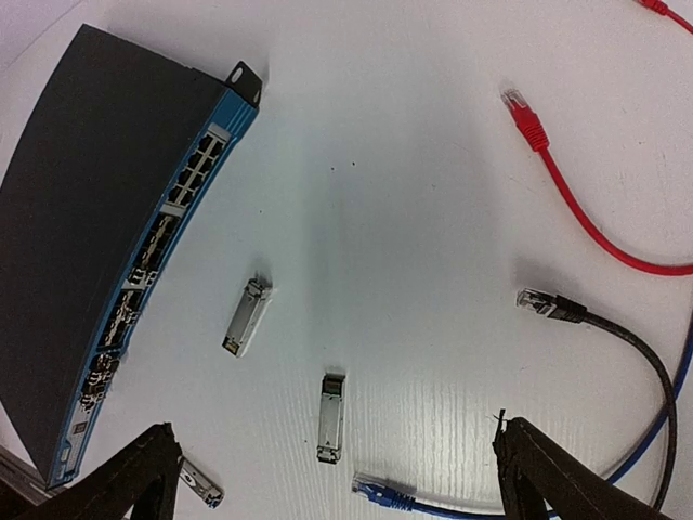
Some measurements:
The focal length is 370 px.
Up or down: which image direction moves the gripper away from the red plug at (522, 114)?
down
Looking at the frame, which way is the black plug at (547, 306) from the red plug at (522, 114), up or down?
down
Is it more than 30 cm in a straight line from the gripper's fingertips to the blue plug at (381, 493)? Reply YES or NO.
NO.
